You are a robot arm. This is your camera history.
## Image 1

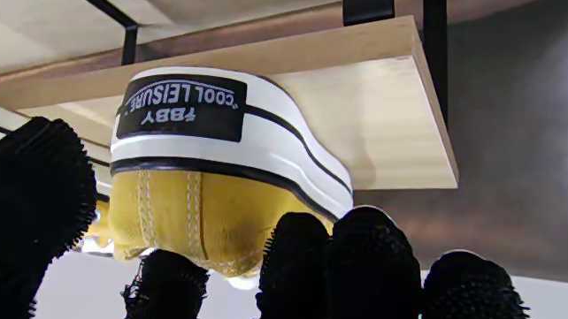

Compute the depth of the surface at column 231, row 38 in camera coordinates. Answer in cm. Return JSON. {"result_cm": 44.7}
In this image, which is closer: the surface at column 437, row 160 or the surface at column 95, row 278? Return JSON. {"result": "surface at column 437, row 160"}
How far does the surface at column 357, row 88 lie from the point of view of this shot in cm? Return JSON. {"result_cm": 16.1}
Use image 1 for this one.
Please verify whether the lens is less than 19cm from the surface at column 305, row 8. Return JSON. {"result": false}
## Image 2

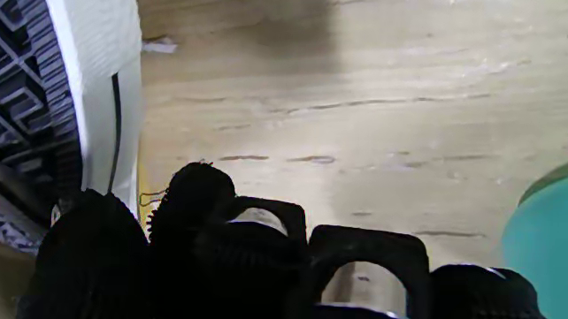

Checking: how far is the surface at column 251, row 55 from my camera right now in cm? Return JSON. {"result_cm": 16.8}
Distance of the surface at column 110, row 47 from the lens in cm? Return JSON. {"result_cm": 10.5}
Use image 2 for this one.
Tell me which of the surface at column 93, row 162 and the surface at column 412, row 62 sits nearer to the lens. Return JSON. {"result": "surface at column 93, row 162"}
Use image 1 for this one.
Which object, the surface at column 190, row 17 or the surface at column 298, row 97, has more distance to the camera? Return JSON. {"result": "surface at column 190, row 17"}
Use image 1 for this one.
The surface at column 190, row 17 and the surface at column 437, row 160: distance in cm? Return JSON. {"result_cm": 28.3}
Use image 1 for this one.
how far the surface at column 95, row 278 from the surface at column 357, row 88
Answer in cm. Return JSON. {"result_cm": 36.6}
